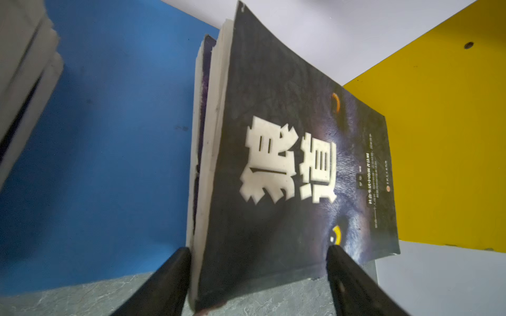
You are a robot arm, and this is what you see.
what correction lines the end effector up with the blue board at pixel (93, 195)? horizontal and vertical
Roughly is fine. Tell me briefly.
That's 10 cm to the left and 2 cm up.
Depth of the blue board at pixel (93, 195) from the viewer? Roughly is fine. Tell me briefly.
That's 11 cm.
Question for the scene: gripper goes 8 cm ahead in its facing direction — is the dark portrait book at pixel (292, 192) still beyond it? Return a boolean.
False
Up or down in the image to point at the dark portrait book at pixel (292, 192)? Tell me briefly.
The gripper should go up.
